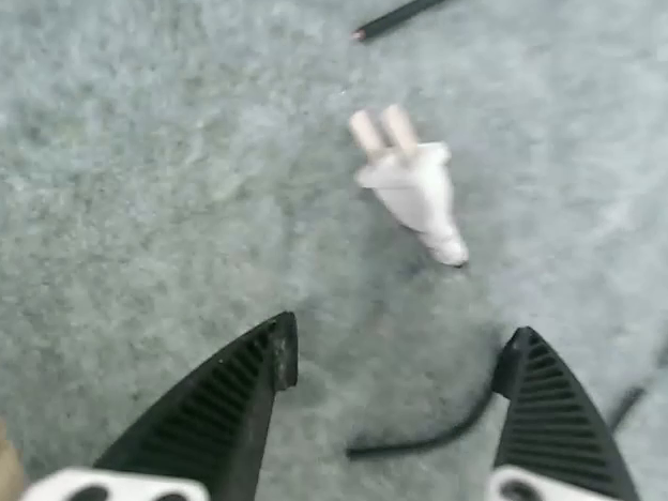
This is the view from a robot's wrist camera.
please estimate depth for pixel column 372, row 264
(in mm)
Roughly 150 mm from the viewpoint.

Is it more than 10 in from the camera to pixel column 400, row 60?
No.

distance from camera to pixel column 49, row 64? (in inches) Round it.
Pixel column 49, row 64 sits about 4 in away.

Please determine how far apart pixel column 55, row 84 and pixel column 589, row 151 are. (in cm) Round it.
Somewhere around 16 cm.

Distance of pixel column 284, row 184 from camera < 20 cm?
Yes.

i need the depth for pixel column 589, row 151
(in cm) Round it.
Estimated at 16 cm.

